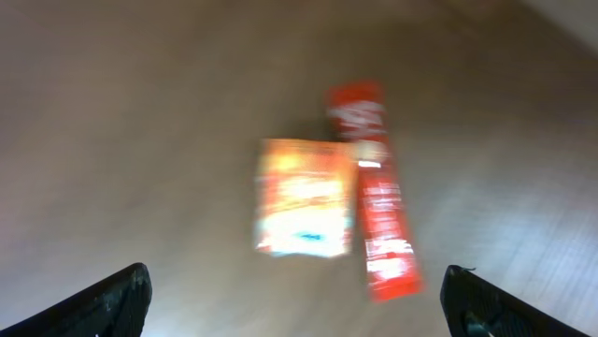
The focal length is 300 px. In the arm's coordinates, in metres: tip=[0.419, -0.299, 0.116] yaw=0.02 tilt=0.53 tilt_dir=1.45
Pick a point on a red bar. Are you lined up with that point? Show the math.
Red bar: pixel (375, 202)
Going straight down, the gripper lands at: (284, 237)
Offset right in the picture ≈ 0.065 m
Offset up in the picture ≈ 0.022 m
Picture right, in the arm's axes = (cos(yaw), sin(yaw)) = (cos(0.02), sin(0.02)) = (1.000, 0.020)
Picture up, in the arm's axes = (-sin(yaw), cos(yaw)) = (-0.020, 1.000)
Move = offset right × picture right + offset up × picture up = 0.065 × (1.000, 0.020) + 0.022 × (-0.020, 1.000) = (0.065, 0.023) m
Goal = tip + move = (0.419, -0.299) + (0.065, 0.023) = (0.484, -0.276) m
Length of the move = √(0.065² + 0.023²) = 0.069 m
Lined up (within 0.02 m)? 0.069 ≥ 0.02, so no
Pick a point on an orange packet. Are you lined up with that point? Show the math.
Orange packet: pixel (304, 196)
Going straight down, the gripper lands at: (284, 237)
Offset right in the picture ≈ 0.013 m
Offset up in the picture ≈ 0.026 m
Picture right, in the arm's axes = (cos(yaw), sin(yaw)) = (cos(0.02), sin(0.02)) = (1.000, 0.020)
Picture up, in the arm's axes = (-sin(yaw), cos(yaw)) = (-0.020, 1.000)
Move = offset right × picture right + offset up × picture up = 0.013 × (1.000, 0.020) + 0.026 × (-0.020, 1.000) = (0.012, 0.026) m
Goal = tip + move = (0.419, -0.299) + (0.012, 0.026) = (0.431, -0.273) m
Length of the move = √(0.012² + 0.026²) = 0.029 m
Lined up (within 0.02 m)? 0.029 ≥ 0.02, so no
